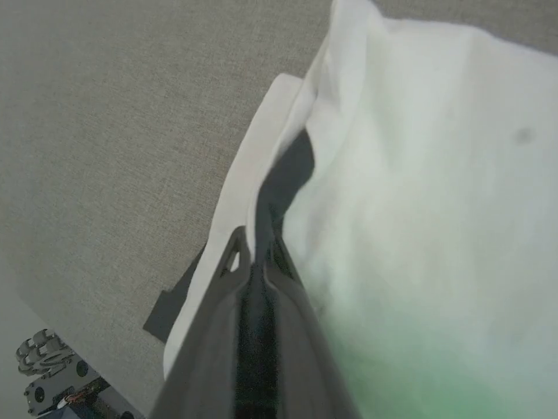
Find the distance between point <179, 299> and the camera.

It's about 6.6 in away.

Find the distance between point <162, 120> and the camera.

It's about 7.6 in away.

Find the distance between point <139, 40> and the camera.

It's about 8.6 in away.

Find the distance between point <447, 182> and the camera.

It's about 5.5 in away.

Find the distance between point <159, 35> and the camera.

It's about 8.4 in away.

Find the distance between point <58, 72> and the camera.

It's about 9.5 in away.

